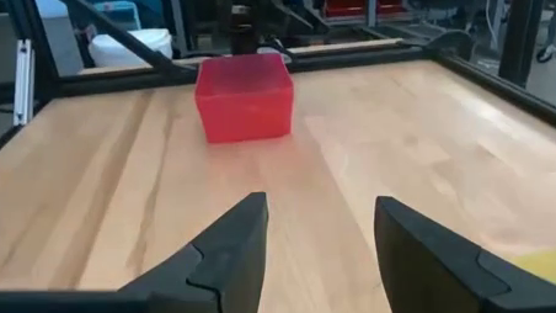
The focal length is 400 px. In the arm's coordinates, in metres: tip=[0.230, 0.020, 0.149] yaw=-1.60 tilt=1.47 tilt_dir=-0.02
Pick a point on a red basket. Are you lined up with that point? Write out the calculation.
Red basket: pixel (244, 95)
Going straight down, the gripper lands: below the image
Gap right in the image: about -0.076 m
Gap up in the image: about 0.372 m
Image right, in the arm's axes = (cos(yaw), sin(yaw)) = (cos(-1.60), sin(-1.60)) = (-0.029, -1.000)
Image up, in the arm's axes = (-sin(yaw), cos(yaw)) = (1.000, -0.029)
Move = gap right * image right + gap up * image up = -0.076 * (-0.029, -1.000) + 0.372 * (1.000, -0.029) = (0.374, 0.065) m
Goal = tip + move = (0.230, 0.020) + (0.374, 0.065) = (0.604, 0.085) m
Length of the move = sqrt(0.374^2 + 0.065^2) = 0.380 m
Lined up (within 0.02 m)? 0.380 >= 0.02, so no
